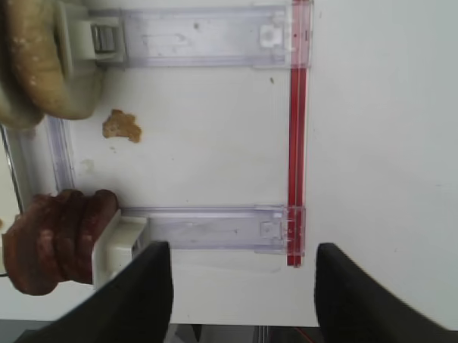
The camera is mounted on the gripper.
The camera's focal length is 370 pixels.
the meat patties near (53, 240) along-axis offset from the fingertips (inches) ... 3
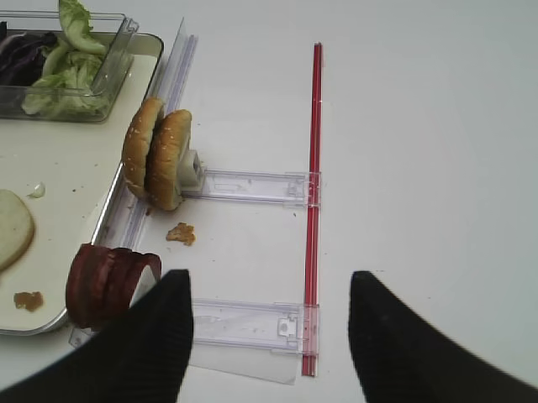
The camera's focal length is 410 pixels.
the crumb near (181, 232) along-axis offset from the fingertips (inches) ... 9
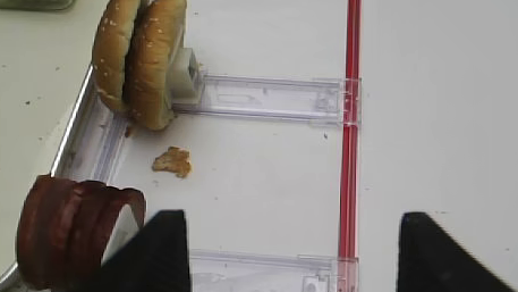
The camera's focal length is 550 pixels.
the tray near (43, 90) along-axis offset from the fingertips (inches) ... 11
